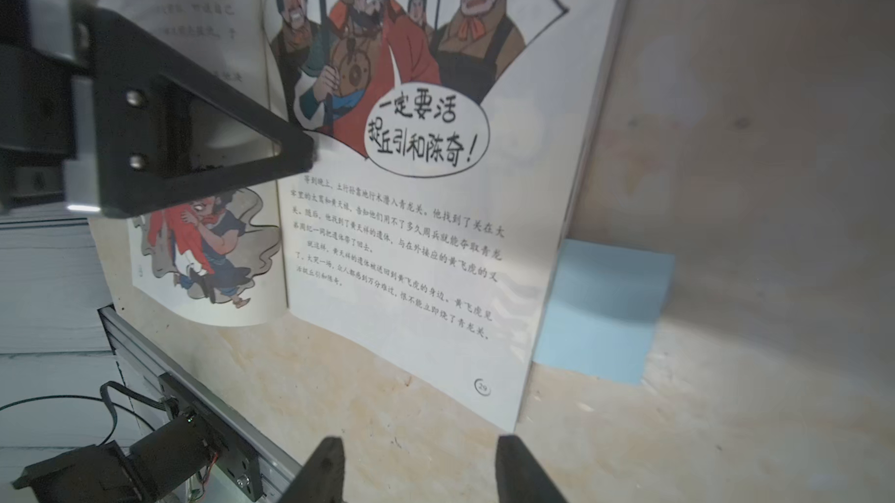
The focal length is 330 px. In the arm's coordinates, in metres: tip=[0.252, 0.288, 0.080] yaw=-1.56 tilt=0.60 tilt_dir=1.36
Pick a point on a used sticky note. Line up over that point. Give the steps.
Used sticky note: at (606, 308)
Where the gripper would land: (503, 328)
Gap right in the image ≈ 0.036 m
Gap up in the image ≈ 0.020 m
Image right, in the arm's axes = (cos(yaw), sin(yaw)) = (cos(-1.56), sin(-1.56)) = (0.011, -1.000)
Image up, in the arm's axes = (-sin(yaw), cos(yaw)) = (1.000, 0.011)
Move = gap right · image right + gap up · image up = 0.036 · (0.011, -1.000) + 0.020 · (1.000, 0.011) = (0.020, -0.036) m
Target = tip + move = (0.252, 0.288) + (0.020, -0.036) = (0.272, 0.252) m
Distance to move = √(0.020² + (-0.036)²) = 0.041 m
Lined up to begin with (within 0.02 m)? 0.041 ≥ 0.02, so no
